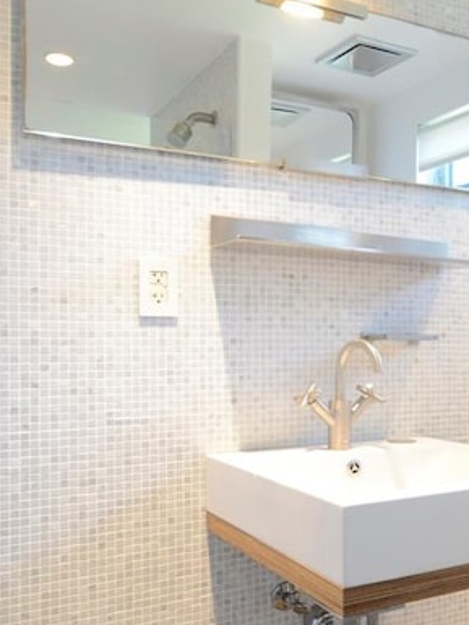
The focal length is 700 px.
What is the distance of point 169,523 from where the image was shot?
61.3 inches

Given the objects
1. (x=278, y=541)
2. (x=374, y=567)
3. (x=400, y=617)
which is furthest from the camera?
(x=400, y=617)

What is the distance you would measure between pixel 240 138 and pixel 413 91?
1.72 ft

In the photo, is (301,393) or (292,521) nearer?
(292,521)

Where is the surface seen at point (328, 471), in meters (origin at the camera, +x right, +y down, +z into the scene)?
(0.22, 0.37, 1.57)

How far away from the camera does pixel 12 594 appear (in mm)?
1426

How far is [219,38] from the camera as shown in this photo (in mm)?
1683

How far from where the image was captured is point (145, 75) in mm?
1605

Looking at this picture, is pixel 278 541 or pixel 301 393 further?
pixel 301 393

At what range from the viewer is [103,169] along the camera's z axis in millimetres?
1560

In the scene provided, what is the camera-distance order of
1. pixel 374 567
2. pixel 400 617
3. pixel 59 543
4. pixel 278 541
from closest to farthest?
pixel 374 567
pixel 278 541
pixel 59 543
pixel 400 617

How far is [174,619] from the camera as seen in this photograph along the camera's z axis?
155 centimetres

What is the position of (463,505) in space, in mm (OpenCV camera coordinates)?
(390, 329, 1129)

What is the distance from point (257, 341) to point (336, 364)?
21 cm

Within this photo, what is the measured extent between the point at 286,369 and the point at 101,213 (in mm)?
560

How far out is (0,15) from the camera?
1.50 m

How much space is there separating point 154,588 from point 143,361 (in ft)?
1.67

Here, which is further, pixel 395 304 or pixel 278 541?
pixel 395 304

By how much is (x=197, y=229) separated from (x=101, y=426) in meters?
0.49

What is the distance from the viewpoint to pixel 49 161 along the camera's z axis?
152 cm

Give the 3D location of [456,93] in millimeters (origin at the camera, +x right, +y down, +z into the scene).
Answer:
(620, -602, 1929)

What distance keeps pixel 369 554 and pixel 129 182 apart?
95 cm

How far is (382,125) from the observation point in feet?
6.01
